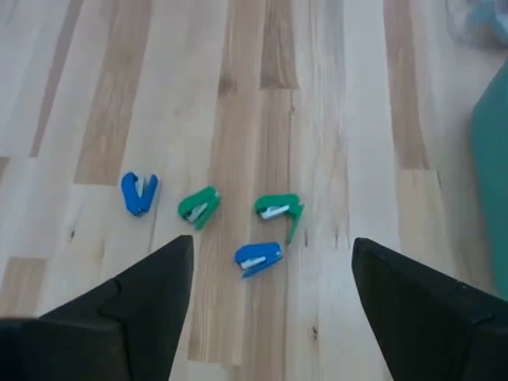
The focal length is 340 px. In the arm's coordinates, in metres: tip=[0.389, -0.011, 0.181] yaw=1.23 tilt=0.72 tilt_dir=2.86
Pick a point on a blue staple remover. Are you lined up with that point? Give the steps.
Blue staple remover: pixel (256, 255)
Going straight down, the gripper lands at: (266, 294)
Error right in the picture ≈ -0.008 m
Error up in the picture ≈ 0.030 m
Picture right, in the arm's axes = (cos(yaw), sin(yaw)) = (cos(1.23), sin(1.23)) = (0.334, 0.942)
Picture up, in the arm's axes = (-sin(yaw), cos(yaw)) = (-0.942, 0.334)
Move = error right × picture right + error up × picture up = -0.008 × (0.334, 0.942) + 0.030 × (-0.942, 0.334) = (-0.031, 0.002) m
New position = tip + move = (0.389, -0.011) + (-0.031, 0.002) = (0.358, -0.009) m
Length of the move = √((-0.031)² + 0.002²) = 0.031 m
Lined up (within 0.02 m)? 0.031 ≥ 0.02, so no
